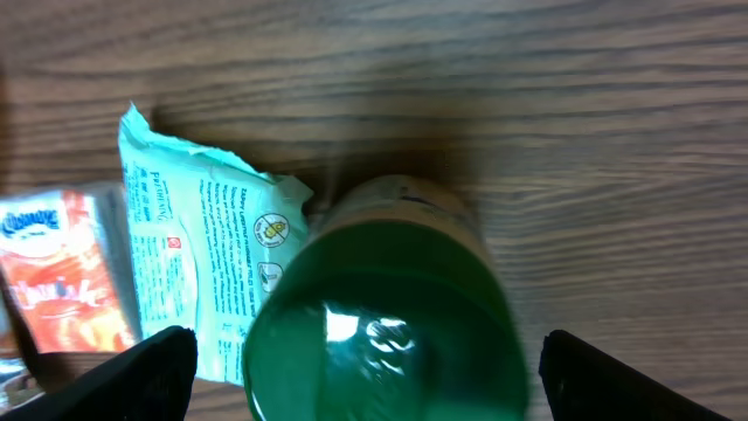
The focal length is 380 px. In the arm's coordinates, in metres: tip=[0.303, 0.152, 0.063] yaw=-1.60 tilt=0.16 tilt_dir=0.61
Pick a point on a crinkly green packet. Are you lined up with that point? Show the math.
Crinkly green packet: pixel (216, 222)
Spot straight below the gripper: (370, 348)
Offset right in the image ≈ -0.061 m
Offset up in the image ≈ 0.016 m
Image right, in the arm's axes = (cos(yaw), sin(yaw)) = (cos(-1.60), sin(-1.60)) = (-0.029, -1.000)
Image up, in the arm's axes = (-sin(yaw), cos(yaw)) = (1.000, -0.029)
Move = offset right * image right + offset up * image up = -0.061 * (-0.029, -1.000) + 0.016 * (1.000, -0.029) = (0.018, 0.061) m
Goal = tip + move = (0.303, 0.152) + (0.018, 0.061) = (0.321, 0.213) m
Length of the move = sqrt(0.018^2 + 0.061^2) = 0.064 m
Lined up (within 0.02 m)? 0.064 >= 0.02, so no
